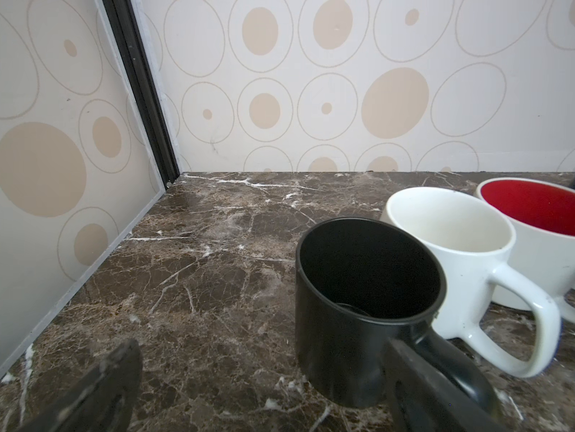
Quick one: depth of the handle located at (506, 278)? Tell me briefly.
=> The depth is 15.2cm.
left/right distance from the fingertips to the white ceramic mug located at (468, 234)
Tell me briefly.
=> About 17.3cm to the right.
Left of the end effector or right of it, where's the plain black ceramic mug located at (370, 294)? Tell me briefly.
=> right
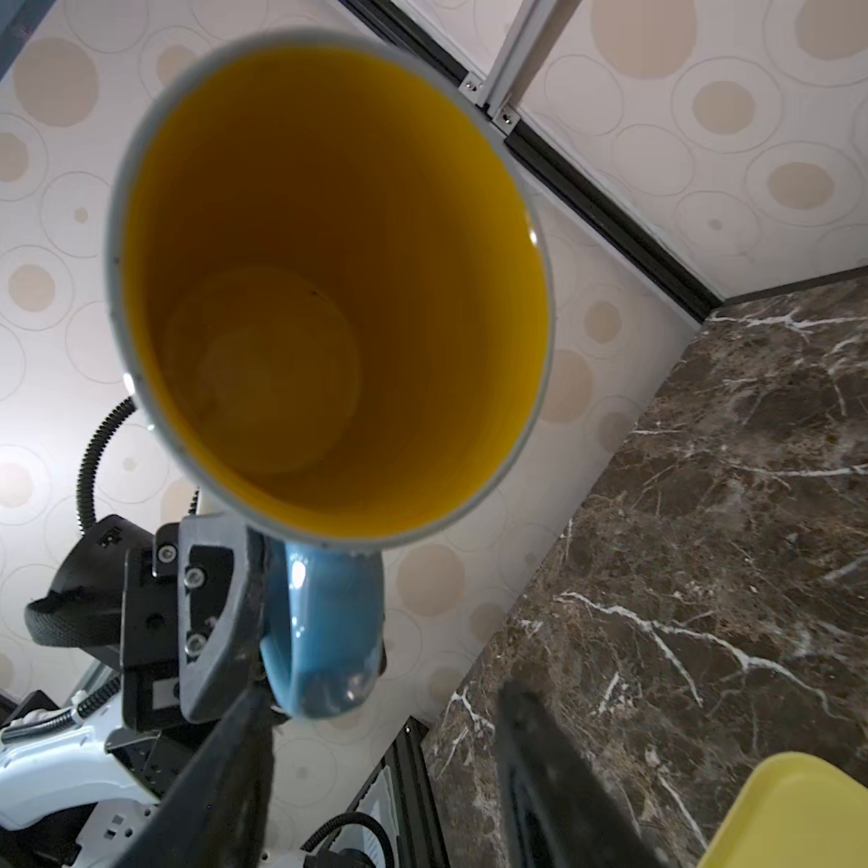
Quick one: depth of the blue handle located at (322, 643)? Tell me briefly.
=> The depth is 9.7cm.
left/right distance from the fingertips to the blue handle located at (322, 643)
Tell me briefly.
=> About 1.2cm to the left.
Left of the end effector or right of it, where's the yellow tray located at (803, 818)? Tell me briefly.
=> right
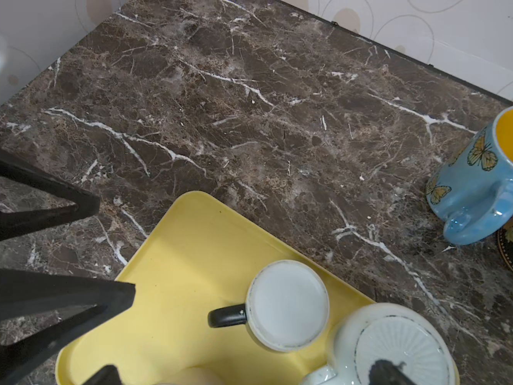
Quick one: depth of the black handle located at (227, 316)? Tell me briefly.
=> The depth is 25.1cm.
left/right distance from the fingertips to the black handle located at (227, 316)
Tell me briefly.
=> About 1.6cm to the left.
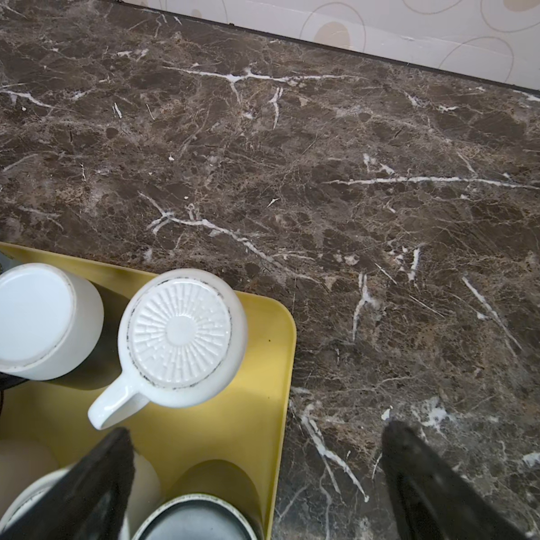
Quick one: depth of the yellow tray located at (231, 428)? Tell me briefly.
=> The depth is 27.0cm.
left/right distance from the fingertips to the yellow tray located at (231, 428)
Tell me briefly.
=> About 2.3cm to the left.
